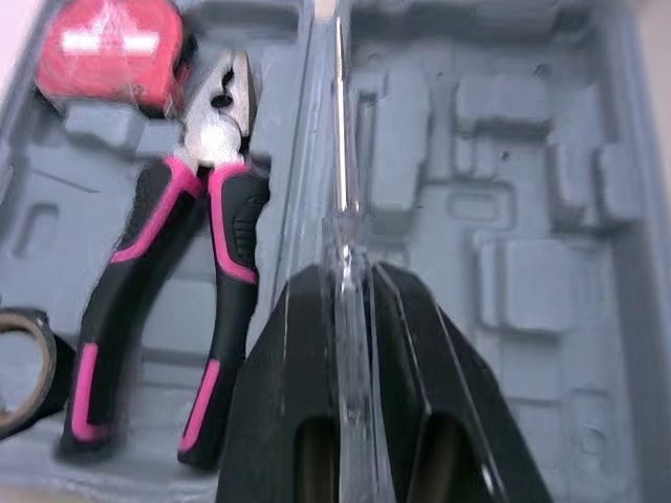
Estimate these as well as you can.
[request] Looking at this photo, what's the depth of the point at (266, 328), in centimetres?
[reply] 7 cm
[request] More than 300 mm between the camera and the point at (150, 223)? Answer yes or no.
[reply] No
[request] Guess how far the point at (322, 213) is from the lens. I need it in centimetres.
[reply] 14 cm
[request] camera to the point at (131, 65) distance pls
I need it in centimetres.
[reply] 16 cm
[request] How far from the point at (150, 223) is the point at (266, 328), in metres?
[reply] 0.09 m
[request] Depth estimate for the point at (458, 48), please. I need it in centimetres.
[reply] 18 cm
